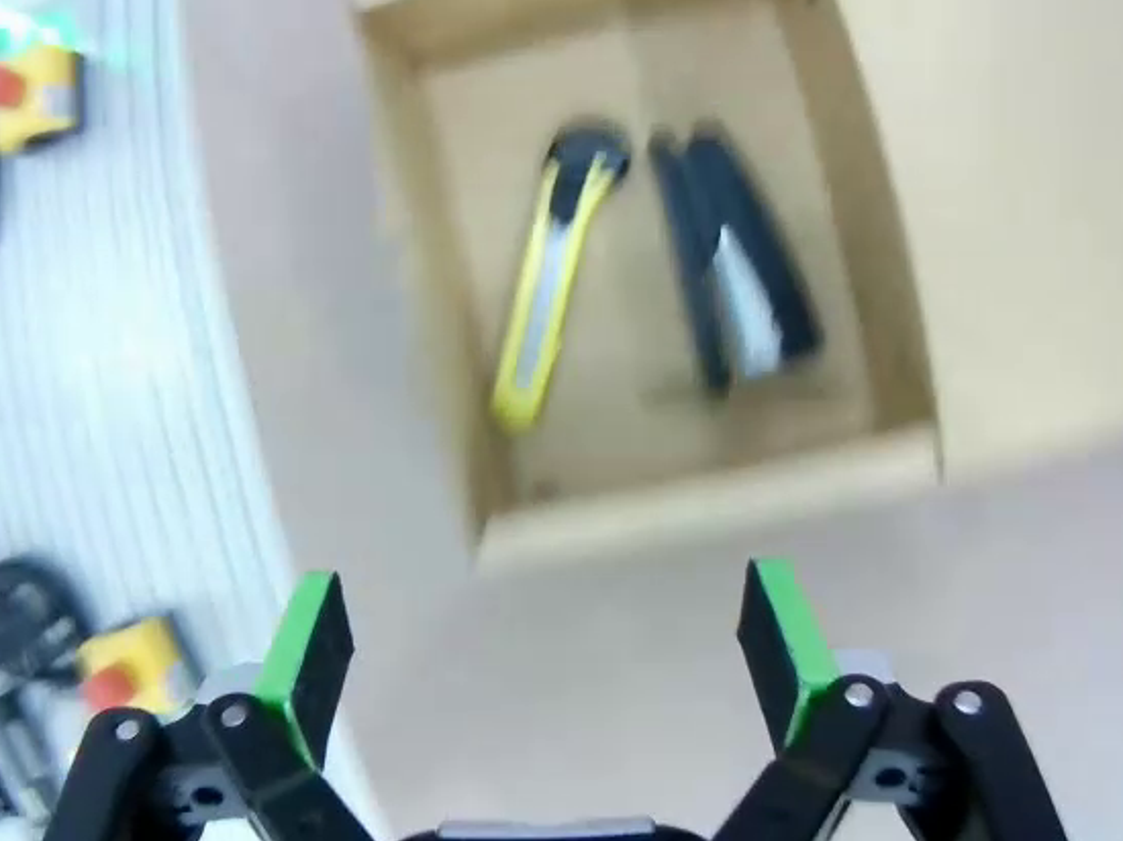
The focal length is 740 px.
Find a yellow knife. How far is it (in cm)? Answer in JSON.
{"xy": [550, 284], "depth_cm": 34.1}
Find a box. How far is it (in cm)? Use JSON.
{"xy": [697, 503], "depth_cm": 25.7}
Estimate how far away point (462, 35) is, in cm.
32.6
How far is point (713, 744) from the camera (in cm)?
35.5
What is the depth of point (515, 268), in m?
0.347
